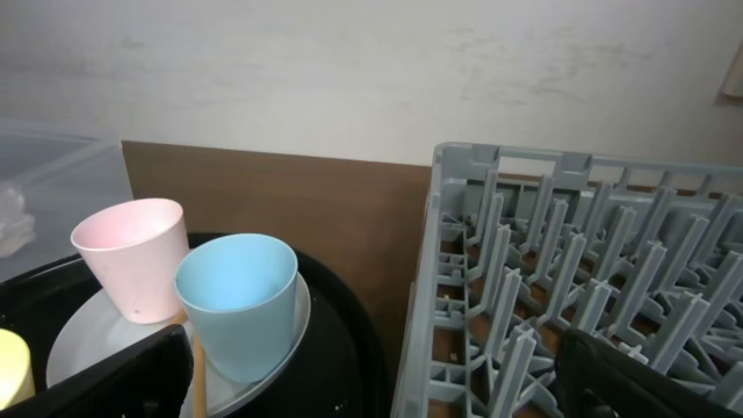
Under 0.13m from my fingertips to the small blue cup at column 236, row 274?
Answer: No
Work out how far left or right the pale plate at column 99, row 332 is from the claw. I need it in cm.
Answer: Close to 21.6cm to the left.
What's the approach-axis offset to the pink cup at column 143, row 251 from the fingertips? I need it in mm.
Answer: About 158mm.
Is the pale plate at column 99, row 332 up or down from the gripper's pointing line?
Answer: In gripper coordinates, pointing straight at the pale plate at column 99, row 332 requires the gripper to move down.
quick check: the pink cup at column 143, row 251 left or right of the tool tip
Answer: Looks like left.
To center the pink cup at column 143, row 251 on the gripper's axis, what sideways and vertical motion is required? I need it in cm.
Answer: To center the pink cup at column 143, row 251 on the tool axis, the gripper moves 16.2cm to the left and 6.9cm down.
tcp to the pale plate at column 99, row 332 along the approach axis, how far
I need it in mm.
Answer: Around 156mm forward.
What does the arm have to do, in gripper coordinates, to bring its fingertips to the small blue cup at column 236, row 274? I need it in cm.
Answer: It's 9.8cm to the left, 8.9cm down and 16.0cm forward in the gripper's frame.
